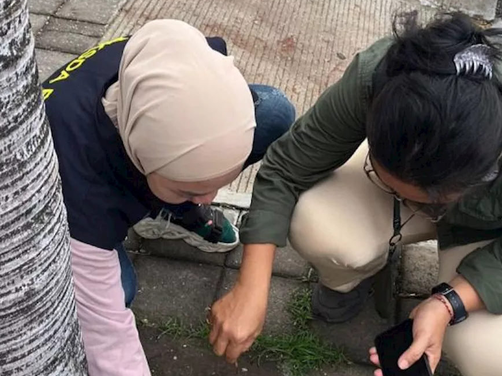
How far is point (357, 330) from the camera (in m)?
2.271
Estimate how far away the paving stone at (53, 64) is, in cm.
313.9
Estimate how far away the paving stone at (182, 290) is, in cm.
232.8
